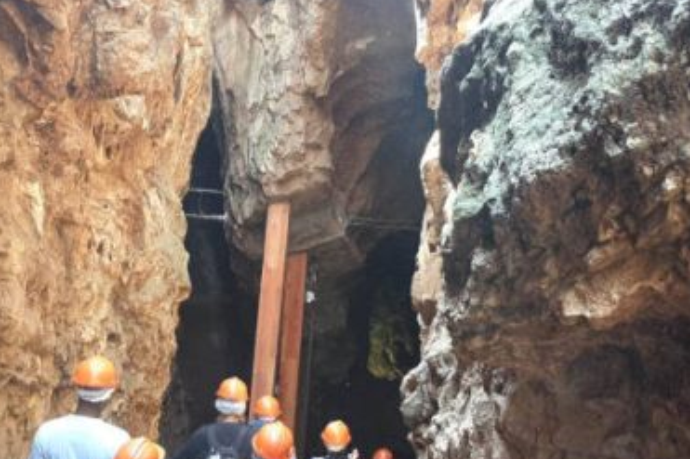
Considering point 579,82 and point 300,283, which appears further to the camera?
point 300,283

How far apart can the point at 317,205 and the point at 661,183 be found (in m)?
10.2

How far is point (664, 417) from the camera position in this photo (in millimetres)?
2518

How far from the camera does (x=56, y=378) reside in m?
5.83

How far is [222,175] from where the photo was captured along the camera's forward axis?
1455cm

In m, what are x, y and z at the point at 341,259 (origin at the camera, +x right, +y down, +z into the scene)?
(-0.07, 0.49, 13.24)

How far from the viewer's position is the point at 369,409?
1688 cm

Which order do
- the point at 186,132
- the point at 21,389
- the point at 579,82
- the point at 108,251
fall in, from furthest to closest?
the point at 186,132 → the point at 108,251 → the point at 21,389 → the point at 579,82

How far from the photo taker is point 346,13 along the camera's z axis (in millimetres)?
11913

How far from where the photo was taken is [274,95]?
11.8 meters

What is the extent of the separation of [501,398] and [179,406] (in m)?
11.8

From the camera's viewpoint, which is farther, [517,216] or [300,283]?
[300,283]

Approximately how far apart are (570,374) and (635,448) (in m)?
0.32

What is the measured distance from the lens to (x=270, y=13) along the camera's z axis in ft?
40.0

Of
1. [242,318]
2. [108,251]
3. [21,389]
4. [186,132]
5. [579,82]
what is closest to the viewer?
[579,82]

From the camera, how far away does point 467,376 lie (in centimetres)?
423

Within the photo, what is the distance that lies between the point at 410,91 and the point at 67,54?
7849 mm

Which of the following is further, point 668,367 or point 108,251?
point 108,251

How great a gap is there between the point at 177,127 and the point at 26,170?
2982 mm

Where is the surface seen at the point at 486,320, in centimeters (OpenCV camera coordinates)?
(45, 30, 267)

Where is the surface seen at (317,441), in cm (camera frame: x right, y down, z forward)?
(-57, 430, 1639)

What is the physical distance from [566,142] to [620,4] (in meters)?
0.35

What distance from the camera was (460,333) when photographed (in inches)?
111
